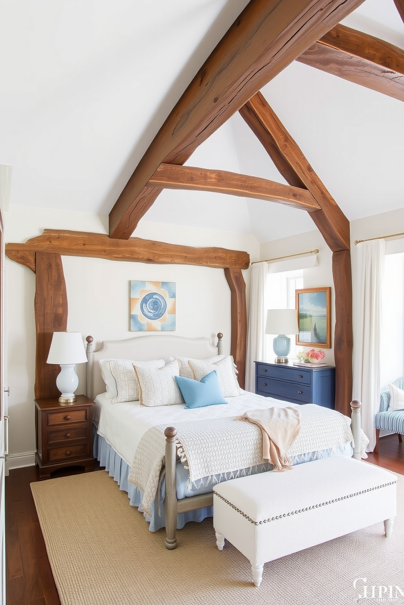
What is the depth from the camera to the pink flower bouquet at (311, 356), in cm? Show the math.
Edges: (296, 355), (325, 355)
Real size across the view ≈ 32.6 cm
Size in the image = 325 - 296 = 29 px
Focal length ≈ 410 px
Depth = focal length × real size / size in the image = 410 × 32.6 / 29 = 460.9 cm
